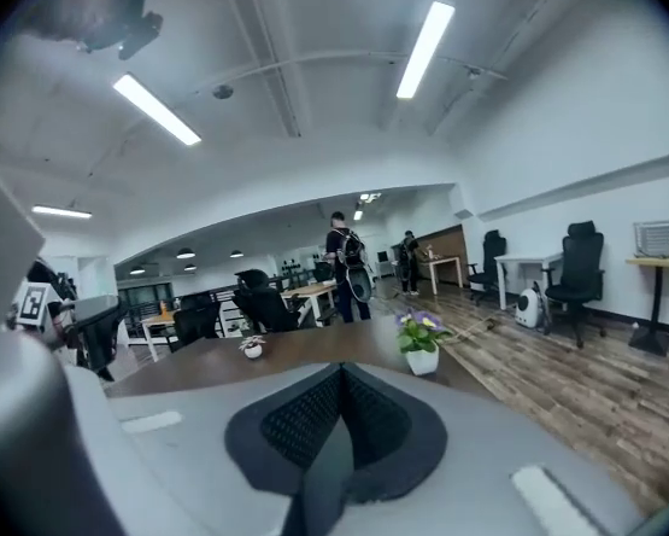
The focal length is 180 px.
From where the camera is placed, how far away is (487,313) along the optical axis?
1.99 m

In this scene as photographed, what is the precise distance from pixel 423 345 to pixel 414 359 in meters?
0.05

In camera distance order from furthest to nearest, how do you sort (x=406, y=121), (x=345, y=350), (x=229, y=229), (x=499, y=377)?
(x=229, y=229) → (x=406, y=121) → (x=499, y=377) → (x=345, y=350)

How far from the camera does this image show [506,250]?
7.026 ft

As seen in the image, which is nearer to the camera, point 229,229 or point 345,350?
point 345,350

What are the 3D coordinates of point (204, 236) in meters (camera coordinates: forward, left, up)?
(4.471, 3.618, 0.901)

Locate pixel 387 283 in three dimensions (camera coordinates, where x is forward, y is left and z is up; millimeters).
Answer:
(5020, -1505, -426)

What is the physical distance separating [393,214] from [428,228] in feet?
4.38

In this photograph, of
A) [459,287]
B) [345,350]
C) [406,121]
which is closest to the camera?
[345,350]

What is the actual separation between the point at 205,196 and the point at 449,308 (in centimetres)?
454.6

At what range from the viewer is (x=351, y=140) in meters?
2.70

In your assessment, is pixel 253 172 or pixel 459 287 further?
pixel 459 287

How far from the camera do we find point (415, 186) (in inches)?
108.74

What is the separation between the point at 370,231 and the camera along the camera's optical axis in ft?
16.24

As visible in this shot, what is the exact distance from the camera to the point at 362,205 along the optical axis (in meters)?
4.79

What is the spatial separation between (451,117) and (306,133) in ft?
7.88

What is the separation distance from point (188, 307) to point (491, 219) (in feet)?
13.65

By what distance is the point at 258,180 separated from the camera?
275.6 centimetres

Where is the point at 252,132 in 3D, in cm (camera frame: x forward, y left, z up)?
(256.9, 140.9, 230.3)

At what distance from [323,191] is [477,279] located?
2.77 meters

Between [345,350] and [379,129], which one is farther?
[379,129]

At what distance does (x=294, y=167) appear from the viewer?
8.999 ft

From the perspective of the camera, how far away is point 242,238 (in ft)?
15.12
